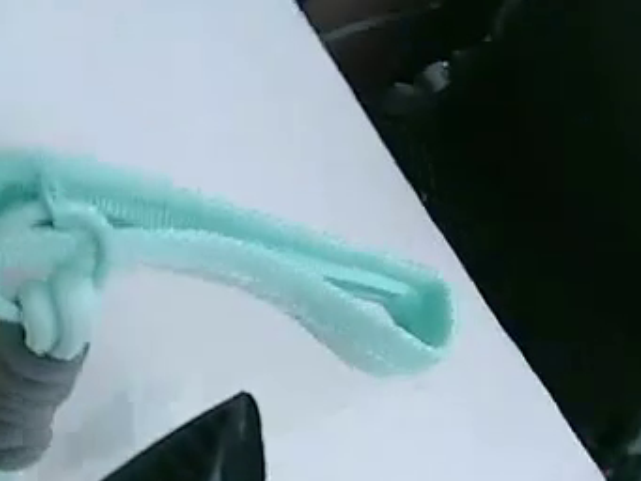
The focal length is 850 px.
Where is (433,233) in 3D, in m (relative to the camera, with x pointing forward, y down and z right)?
(0.549, -0.004, 0.073)

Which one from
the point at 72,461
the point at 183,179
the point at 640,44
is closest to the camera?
the point at 72,461

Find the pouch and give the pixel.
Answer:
(209, 230)

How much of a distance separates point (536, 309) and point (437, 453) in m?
0.380

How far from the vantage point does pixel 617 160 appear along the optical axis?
67.6 centimetres

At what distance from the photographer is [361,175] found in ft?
1.784

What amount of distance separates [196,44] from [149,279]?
18.3cm

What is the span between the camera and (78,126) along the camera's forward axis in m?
0.449

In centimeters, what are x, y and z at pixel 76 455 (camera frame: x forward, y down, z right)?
(34.5, 8.8, -10.0)

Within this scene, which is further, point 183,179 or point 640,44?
point 640,44

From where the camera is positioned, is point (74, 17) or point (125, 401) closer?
point (125, 401)

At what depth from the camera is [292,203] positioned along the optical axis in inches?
19.60

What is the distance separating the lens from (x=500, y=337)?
522 millimetres

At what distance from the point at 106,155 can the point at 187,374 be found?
129mm

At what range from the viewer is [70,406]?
35.7 cm

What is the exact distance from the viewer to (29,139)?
0.430 m

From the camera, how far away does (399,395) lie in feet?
1.486

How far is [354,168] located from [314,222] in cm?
6.4
